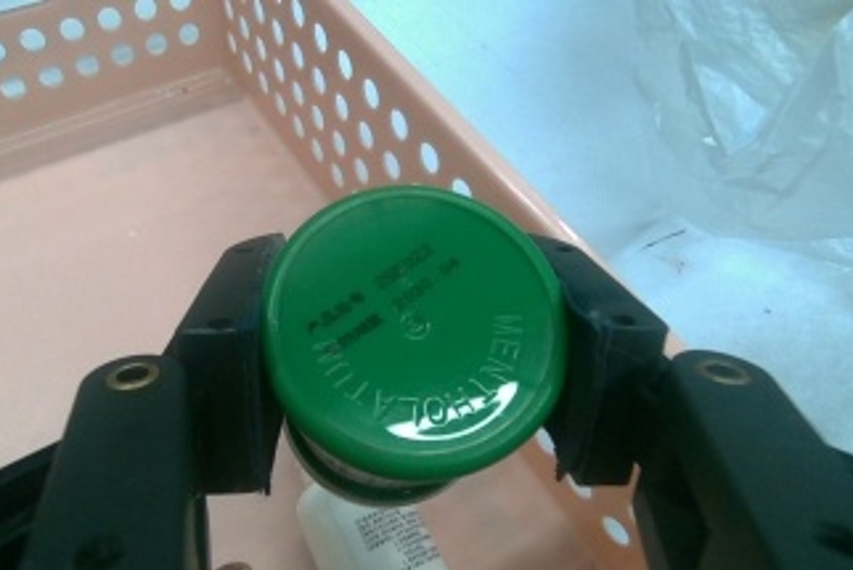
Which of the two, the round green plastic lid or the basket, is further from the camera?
the basket
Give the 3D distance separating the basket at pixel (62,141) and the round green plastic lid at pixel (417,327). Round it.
roughly 0.23 m
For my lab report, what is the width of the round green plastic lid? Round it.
roughly 0.04 m
